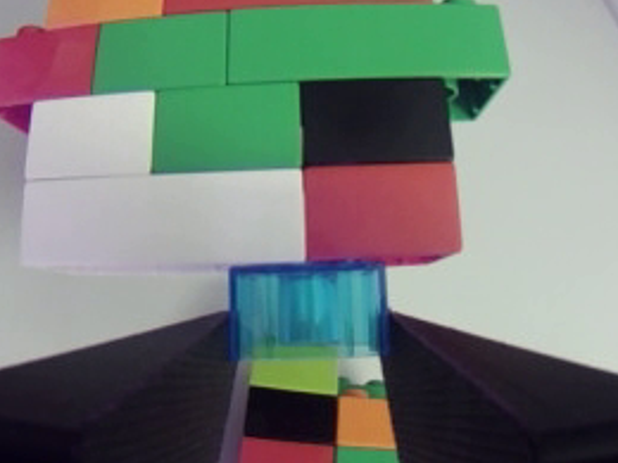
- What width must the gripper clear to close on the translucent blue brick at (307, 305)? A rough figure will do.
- I'd put it at 2 cm.
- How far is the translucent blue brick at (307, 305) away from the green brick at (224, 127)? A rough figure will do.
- It's about 4 cm.
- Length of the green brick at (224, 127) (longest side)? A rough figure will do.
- It measures roughly 3 cm.
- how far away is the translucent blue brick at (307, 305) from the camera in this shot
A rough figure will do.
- It's about 10 cm away.
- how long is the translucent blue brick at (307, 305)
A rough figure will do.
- 3 cm, roughly.
